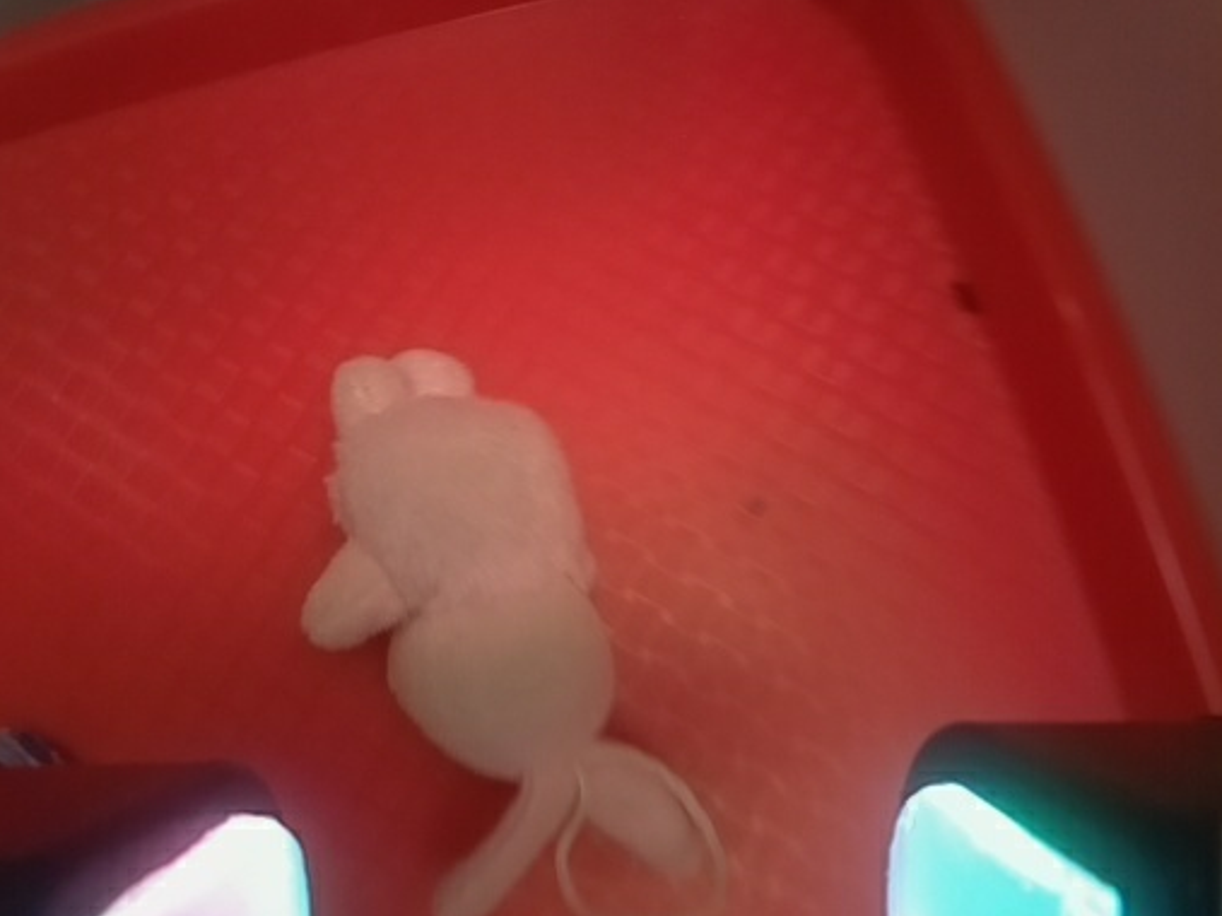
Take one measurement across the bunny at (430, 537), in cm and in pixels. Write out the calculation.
Actual size ≈ 8.8 cm
Endpoints: (364, 358), (546, 849)
Apparent size = √((546 - 364)² + (849 - 358)²) = 524 px
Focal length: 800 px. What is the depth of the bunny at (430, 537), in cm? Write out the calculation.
Depth = focal length · actual size / apparent size = 800 · 8.8 / 524 = 13.4 cm
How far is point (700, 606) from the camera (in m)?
0.16
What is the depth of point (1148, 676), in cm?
14.7
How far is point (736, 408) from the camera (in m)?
0.17
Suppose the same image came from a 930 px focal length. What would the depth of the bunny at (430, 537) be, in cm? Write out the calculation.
Depth = focal length · actual size / apparent size = 930 · 8.8 / 524 = 15.6 cm
